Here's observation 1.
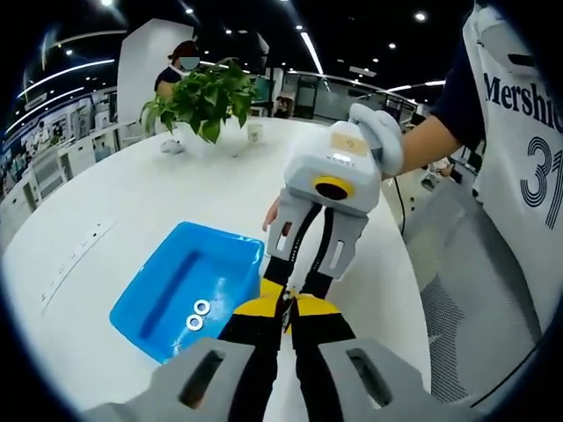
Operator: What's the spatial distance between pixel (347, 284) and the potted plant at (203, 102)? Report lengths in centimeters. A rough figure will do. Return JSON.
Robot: {"value_cm": 55}
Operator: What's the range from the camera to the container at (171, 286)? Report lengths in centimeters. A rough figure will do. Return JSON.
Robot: {"value_cm": 19}
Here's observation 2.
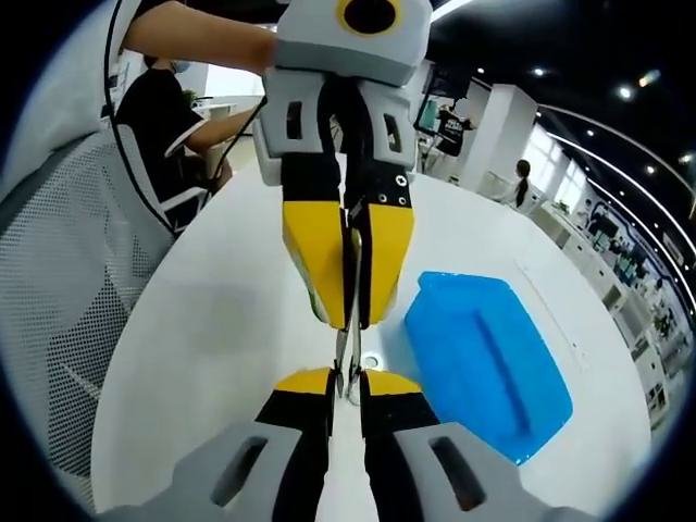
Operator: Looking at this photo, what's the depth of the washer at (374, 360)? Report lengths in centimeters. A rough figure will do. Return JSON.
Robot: {"value_cm": 17}
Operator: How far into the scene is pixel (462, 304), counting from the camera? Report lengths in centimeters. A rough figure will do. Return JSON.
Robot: {"value_cm": 22}
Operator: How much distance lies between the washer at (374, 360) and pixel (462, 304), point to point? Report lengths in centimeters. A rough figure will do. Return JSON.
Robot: {"value_cm": 11}
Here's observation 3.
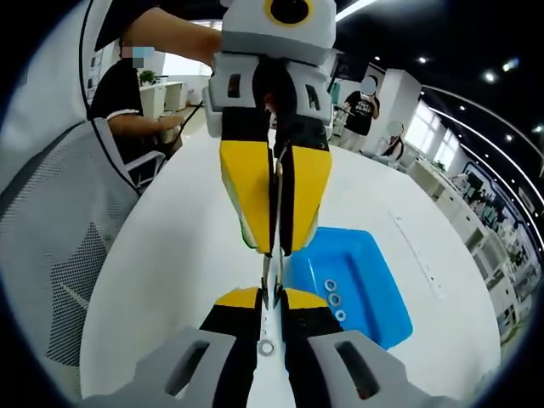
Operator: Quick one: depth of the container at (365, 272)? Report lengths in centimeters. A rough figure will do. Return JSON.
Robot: {"value_cm": 23}
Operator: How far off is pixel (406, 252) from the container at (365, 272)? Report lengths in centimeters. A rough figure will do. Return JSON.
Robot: {"value_cm": 19}
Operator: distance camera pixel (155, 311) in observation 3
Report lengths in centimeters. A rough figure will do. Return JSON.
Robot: {"value_cm": 13}
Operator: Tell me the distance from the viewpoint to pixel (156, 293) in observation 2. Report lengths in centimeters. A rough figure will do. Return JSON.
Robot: {"value_cm": 15}
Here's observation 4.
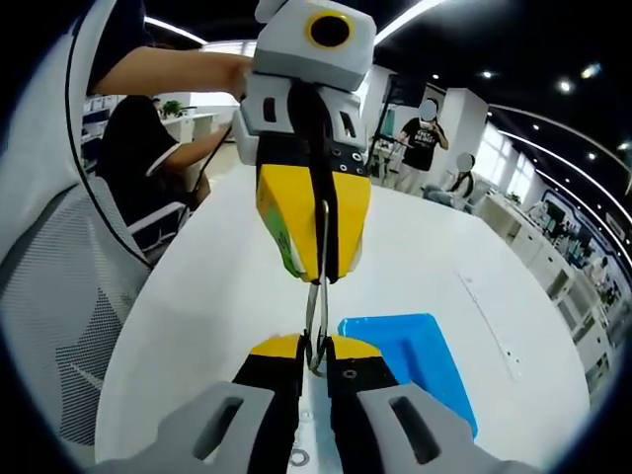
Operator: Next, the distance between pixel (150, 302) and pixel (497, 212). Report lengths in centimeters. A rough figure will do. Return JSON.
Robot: {"value_cm": 320}
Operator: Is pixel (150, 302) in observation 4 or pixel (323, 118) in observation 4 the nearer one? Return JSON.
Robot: {"value": "pixel (323, 118) in observation 4"}
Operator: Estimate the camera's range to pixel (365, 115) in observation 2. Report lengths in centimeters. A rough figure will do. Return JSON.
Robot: {"value_cm": 10}
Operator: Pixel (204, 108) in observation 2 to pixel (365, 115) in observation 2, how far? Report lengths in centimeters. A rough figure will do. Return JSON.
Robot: {"value_cm": 362}
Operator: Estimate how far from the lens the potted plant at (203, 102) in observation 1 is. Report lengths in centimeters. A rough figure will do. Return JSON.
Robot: {"value_cm": 42}
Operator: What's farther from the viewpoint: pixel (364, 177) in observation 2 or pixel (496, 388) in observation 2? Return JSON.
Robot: {"value": "pixel (496, 388) in observation 2"}
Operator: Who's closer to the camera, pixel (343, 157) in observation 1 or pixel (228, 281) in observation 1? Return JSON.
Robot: {"value": "pixel (343, 157) in observation 1"}
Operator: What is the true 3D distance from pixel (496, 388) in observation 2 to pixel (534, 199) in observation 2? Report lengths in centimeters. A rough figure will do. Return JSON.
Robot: {"value_cm": 310}
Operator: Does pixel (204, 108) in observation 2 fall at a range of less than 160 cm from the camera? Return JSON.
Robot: {"value": false}
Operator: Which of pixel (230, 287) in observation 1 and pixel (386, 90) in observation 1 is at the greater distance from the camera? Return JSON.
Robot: {"value": "pixel (386, 90) in observation 1"}
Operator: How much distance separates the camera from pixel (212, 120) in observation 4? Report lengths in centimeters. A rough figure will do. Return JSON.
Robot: {"value_cm": 306}
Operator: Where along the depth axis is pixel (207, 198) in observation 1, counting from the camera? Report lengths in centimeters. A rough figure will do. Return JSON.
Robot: {"value_cm": 37}
